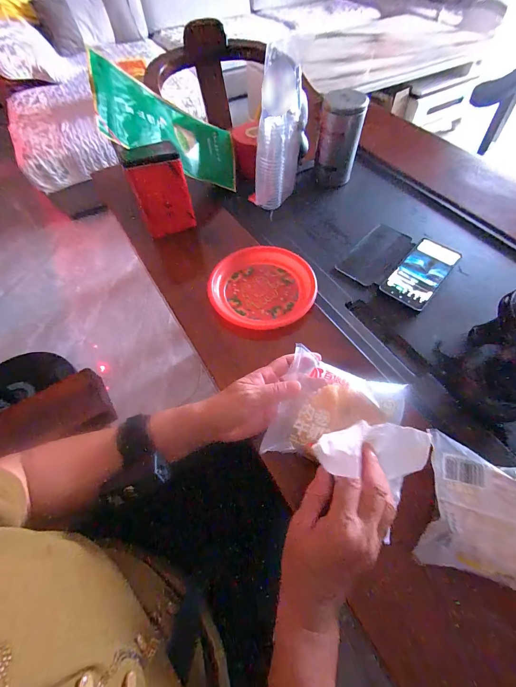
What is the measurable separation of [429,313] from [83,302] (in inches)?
62.49

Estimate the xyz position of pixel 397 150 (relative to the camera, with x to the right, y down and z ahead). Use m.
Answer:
(0.367, -0.508, 0.760)

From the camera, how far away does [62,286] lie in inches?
61.32

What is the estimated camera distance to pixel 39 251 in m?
1.602

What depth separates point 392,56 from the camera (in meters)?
1.874

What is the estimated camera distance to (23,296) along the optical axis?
151.8 cm

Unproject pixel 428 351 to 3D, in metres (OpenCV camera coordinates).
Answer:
(0.255, 0.012, 0.432)

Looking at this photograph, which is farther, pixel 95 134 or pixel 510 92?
pixel 95 134

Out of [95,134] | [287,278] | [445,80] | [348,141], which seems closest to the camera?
[287,278]

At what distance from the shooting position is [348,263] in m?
0.549

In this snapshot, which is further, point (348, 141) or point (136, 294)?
point (136, 294)

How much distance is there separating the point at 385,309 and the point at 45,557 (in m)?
0.501

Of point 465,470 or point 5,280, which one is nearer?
point 465,470

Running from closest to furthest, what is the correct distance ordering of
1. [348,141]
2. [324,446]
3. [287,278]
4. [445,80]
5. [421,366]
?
[324,446]
[421,366]
[287,278]
[348,141]
[445,80]

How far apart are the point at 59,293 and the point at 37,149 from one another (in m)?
0.720

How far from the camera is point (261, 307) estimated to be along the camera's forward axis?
1.543 ft

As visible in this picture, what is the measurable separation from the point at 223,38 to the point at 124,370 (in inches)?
50.05

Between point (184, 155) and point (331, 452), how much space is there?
0.607 m

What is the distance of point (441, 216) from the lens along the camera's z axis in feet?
1.934

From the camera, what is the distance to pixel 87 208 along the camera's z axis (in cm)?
166.1

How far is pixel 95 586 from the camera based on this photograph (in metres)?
0.242

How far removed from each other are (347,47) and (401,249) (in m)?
2.201

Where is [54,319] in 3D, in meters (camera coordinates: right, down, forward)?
(-1.017, -0.120, 1.444)
